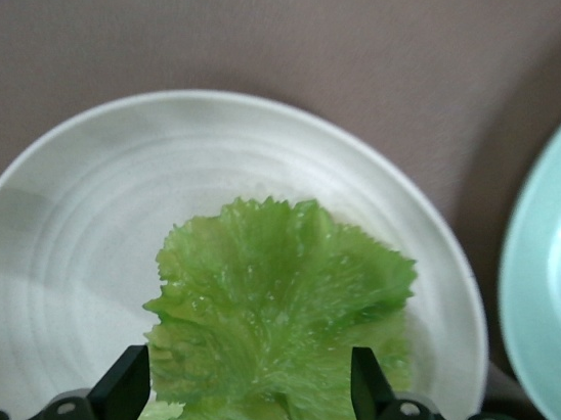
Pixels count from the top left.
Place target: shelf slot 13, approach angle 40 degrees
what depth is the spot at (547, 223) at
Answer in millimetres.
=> 151mm.
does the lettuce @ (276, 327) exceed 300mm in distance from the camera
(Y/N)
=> N
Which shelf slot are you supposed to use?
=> Slot 13
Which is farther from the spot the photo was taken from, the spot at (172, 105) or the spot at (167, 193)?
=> It would be the spot at (167, 193).
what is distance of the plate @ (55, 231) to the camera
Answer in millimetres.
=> Around 173mm.
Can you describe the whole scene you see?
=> A green, ruffled lettuce leaf lies on a white plate with faint circular ridges, set on a brownish-grey surface. Part of a pale turquoise round object shows at the right edge. Two black gripper fingers are visible at the bottom of the view.
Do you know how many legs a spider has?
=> A spider has eight legs.
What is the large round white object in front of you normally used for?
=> Serving or holding food
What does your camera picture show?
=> It shows a green lettuce leaf on a white plate, with black gripper fingers at the bottom and part of a pale turquoise object on the right.
